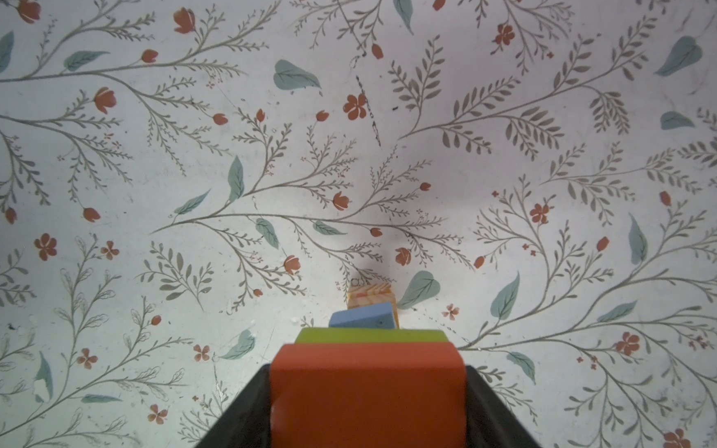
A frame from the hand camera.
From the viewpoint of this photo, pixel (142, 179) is 20 centimeters away.
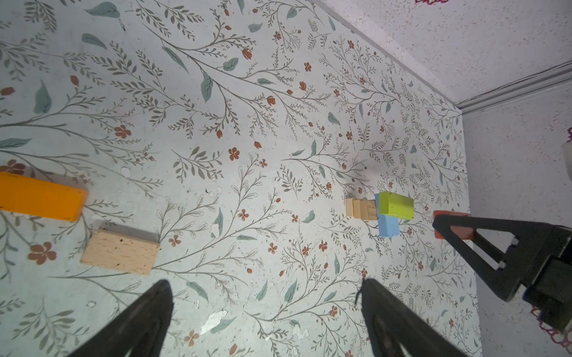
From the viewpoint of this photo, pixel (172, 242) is 23 centimeters away.
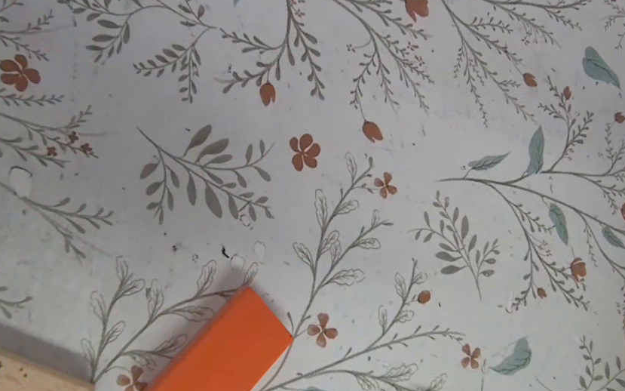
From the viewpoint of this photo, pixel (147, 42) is 23 centimeters away.
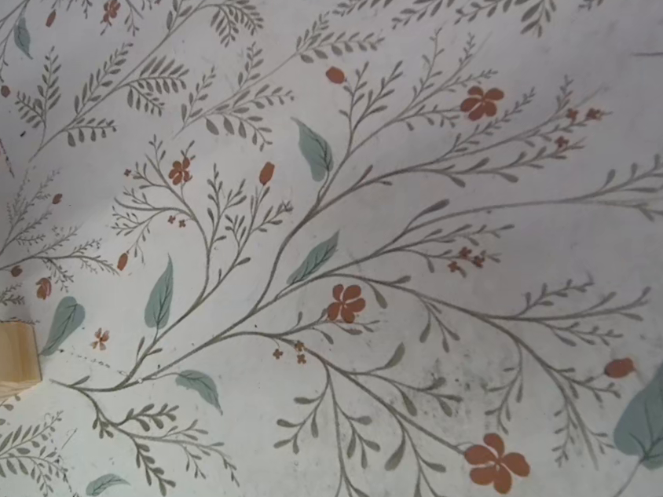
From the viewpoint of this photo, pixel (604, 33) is 21 centimeters away.
